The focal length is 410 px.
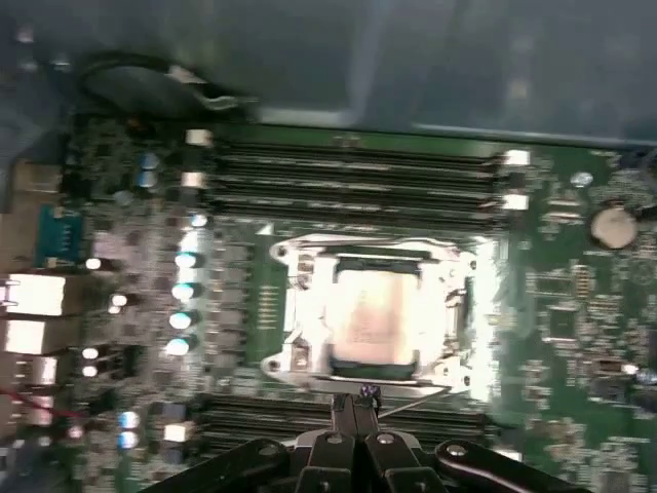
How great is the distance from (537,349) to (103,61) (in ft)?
0.738

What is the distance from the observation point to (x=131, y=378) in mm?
199

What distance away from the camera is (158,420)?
197 millimetres

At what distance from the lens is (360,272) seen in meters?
0.193

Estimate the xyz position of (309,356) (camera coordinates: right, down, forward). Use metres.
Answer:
(-0.008, 0.050, 0.194)

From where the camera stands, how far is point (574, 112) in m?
0.172

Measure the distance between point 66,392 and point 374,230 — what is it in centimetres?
16.9

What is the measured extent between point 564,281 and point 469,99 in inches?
4.05

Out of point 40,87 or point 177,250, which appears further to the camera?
point 177,250

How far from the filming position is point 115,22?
0.131 meters

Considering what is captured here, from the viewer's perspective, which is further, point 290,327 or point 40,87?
point 290,327

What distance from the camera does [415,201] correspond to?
20.0cm

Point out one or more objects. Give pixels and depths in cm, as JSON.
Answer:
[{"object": "cpu", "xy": [372, 313], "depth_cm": 19.2}]

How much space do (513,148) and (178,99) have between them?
163 mm

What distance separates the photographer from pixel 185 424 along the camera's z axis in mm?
181

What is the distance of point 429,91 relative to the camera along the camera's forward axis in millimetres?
163

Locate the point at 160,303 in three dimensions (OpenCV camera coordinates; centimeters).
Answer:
(-8.3, 2.5, 20.1)

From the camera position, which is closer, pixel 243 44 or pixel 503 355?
pixel 243 44
